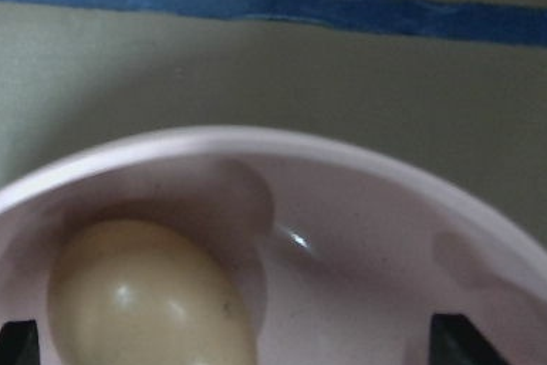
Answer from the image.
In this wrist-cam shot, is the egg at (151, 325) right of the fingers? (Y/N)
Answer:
N
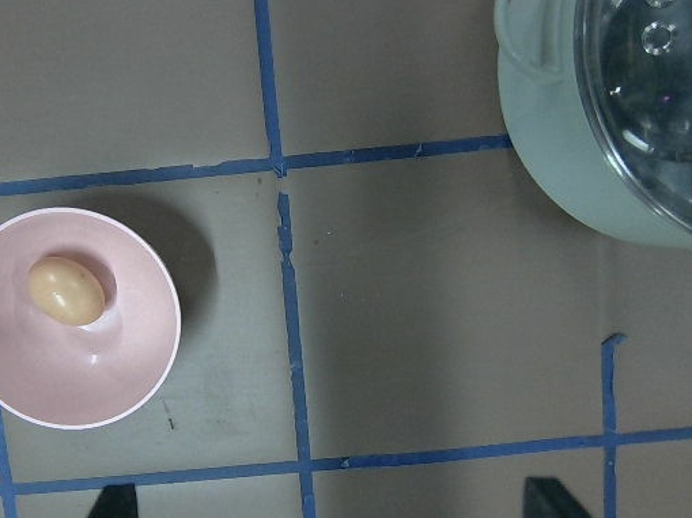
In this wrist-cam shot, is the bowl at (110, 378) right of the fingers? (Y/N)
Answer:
N
